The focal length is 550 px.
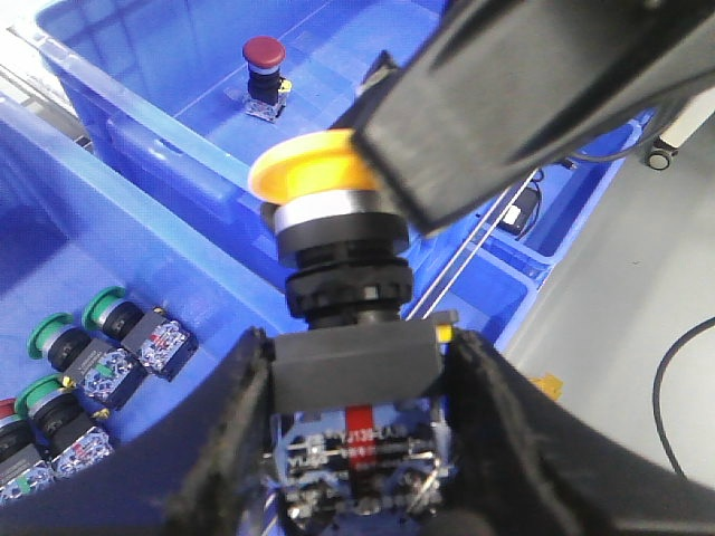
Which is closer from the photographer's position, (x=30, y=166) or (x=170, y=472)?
(x=170, y=472)

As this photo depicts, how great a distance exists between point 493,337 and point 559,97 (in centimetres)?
89.1

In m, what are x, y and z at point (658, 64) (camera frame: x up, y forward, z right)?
(0.030, 0.092, 0.050)

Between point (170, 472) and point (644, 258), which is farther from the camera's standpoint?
point (644, 258)

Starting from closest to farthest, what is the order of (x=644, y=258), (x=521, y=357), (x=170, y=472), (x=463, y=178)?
(x=170, y=472) → (x=463, y=178) → (x=521, y=357) → (x=644, y=258)

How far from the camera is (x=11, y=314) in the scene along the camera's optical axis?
0.432m

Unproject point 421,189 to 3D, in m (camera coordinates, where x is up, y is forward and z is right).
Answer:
(0.009, 0.090, 0.010)

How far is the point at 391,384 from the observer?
10.5cm

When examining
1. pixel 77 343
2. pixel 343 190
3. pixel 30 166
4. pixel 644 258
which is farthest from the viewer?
pixel 644 258

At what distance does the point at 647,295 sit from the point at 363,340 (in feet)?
4.789

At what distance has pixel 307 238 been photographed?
0.112 metres

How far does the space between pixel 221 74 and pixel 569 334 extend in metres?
1.069

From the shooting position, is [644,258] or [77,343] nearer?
[77,343]

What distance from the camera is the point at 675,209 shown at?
1.526m

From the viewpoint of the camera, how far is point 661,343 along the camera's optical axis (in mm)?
1295

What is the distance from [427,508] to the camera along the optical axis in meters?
0.104

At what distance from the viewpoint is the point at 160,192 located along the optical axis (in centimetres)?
38.9

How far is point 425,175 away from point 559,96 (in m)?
0.027

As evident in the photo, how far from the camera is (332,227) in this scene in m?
0.111

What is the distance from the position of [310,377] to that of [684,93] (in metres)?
0.085

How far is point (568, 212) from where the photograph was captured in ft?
4.044

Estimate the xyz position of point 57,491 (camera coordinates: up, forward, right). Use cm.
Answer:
(-2.8, 6.2, -3.4)

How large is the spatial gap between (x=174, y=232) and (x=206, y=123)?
0.280 m
